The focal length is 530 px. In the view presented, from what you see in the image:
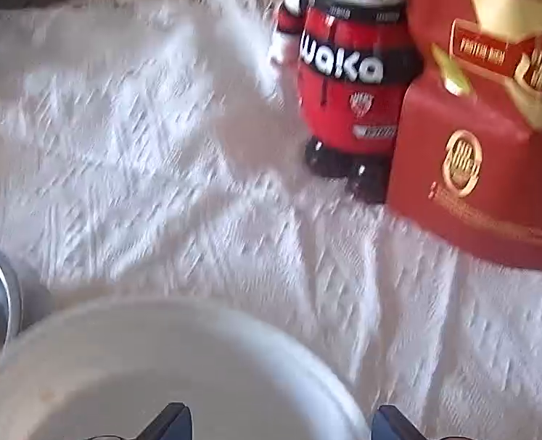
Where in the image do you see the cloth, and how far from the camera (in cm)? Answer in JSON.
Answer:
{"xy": [128, 177], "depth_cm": 42.6}

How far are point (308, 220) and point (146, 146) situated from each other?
149mm

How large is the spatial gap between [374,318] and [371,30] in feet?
0.60

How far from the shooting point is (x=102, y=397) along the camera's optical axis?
0.16m

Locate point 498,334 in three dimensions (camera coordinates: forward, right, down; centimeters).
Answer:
(32.4, 14.8, 7.2)

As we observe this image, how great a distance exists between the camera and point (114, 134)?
0.45 meters

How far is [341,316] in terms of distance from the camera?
334 millimetres

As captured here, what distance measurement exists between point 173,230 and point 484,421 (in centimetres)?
24.3

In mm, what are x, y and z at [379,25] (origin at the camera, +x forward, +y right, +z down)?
(320, 67, -123)

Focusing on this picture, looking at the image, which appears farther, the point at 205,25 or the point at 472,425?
the point at 205,25

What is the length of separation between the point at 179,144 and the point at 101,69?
0.423ft

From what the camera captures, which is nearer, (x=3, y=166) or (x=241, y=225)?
(x=241, y=225)

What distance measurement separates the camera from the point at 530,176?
0.31 metres

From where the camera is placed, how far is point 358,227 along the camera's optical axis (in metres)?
0.39

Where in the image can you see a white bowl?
(231,415)

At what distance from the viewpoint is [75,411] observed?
15.6cm

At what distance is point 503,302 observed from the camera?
0.34 metres

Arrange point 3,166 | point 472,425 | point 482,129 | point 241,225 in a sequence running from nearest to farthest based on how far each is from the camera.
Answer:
point 472,425
point 482,129
point 241,225
point 3,166

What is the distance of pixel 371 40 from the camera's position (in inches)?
12.86
